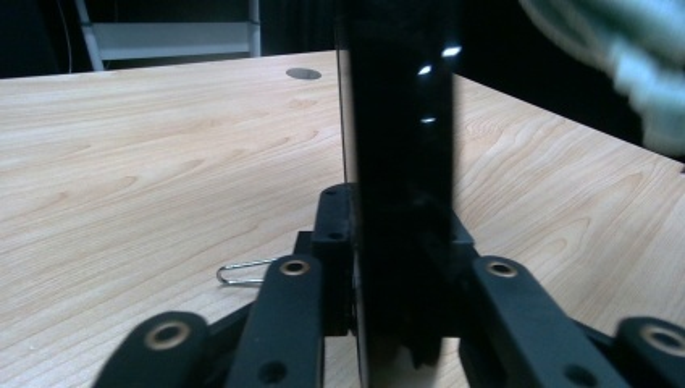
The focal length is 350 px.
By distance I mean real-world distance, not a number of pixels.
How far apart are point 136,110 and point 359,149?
1.170ft

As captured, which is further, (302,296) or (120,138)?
(120,138)

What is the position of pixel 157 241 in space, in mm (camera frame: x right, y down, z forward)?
(-111, 28, 209)

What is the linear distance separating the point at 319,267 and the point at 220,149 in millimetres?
256

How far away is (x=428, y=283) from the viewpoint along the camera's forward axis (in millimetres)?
61

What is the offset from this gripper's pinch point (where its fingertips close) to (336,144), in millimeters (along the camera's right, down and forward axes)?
(-15, -55, 222)

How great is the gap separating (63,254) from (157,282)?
0.189 ft

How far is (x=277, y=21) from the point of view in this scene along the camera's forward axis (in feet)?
6.757

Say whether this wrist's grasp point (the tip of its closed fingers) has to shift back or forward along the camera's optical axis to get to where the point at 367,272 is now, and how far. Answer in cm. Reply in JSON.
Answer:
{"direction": "back", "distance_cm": 5.3}

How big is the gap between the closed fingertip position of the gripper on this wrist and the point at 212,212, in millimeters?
157

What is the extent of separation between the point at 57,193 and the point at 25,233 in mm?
39

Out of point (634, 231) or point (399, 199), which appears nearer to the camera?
point (399, 199)

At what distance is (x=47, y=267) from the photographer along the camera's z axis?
18.5 centimetres

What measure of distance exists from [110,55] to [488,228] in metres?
1.742

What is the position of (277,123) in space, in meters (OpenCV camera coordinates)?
(-0.067, -0.072, 0.354)

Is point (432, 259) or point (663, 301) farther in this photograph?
point (663, 301)

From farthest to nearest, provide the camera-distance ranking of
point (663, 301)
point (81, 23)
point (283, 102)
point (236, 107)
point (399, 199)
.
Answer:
point (81, 23) → point (283, 102) → point (236, 107) → point (663, 301) → point (399, 199)

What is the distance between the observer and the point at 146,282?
18.6 cm

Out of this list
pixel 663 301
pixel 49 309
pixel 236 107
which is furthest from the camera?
pixel 236 107

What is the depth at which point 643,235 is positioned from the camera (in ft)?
0.919

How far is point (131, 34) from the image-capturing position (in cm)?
147.4

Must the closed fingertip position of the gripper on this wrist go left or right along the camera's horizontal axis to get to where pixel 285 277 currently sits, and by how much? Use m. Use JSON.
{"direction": "left", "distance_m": 0.021}

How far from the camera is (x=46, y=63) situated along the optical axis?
122.0 cm

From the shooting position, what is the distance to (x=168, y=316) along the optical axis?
0.198ft

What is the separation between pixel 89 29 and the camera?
1.372 m

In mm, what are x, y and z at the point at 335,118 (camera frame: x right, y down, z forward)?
(-9, -83, 382)

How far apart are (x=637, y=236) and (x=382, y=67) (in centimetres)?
32.7
